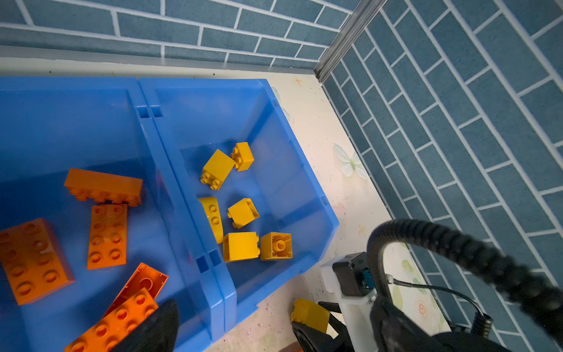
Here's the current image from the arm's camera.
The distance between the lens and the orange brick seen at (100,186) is 0.209 m.
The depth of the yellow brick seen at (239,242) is 0.255 m.
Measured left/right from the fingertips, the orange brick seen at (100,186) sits 0.185 m to the left.
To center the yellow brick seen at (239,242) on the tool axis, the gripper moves 0.046 m to the left and 0.086 m down.
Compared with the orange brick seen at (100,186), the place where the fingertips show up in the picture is lower.
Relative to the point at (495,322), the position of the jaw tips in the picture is higher.
